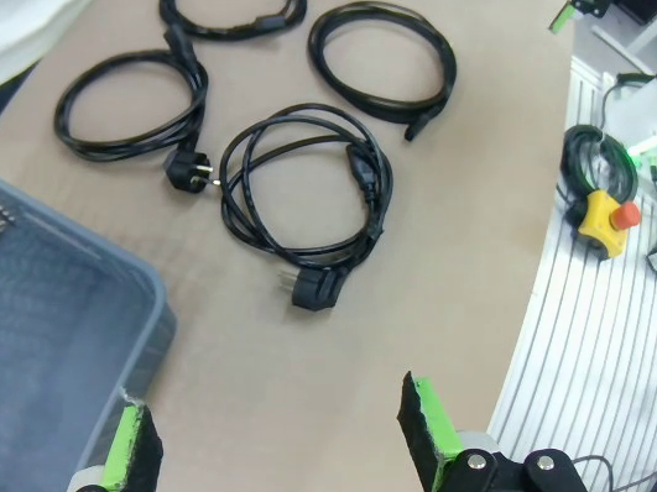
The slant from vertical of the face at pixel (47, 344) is 89 deg.
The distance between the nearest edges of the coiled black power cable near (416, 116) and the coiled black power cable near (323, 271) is 0.010 m.
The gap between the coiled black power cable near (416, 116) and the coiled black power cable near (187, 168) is 0.110 m.
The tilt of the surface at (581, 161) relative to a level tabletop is 8 deg.
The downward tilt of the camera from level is 71 deg.
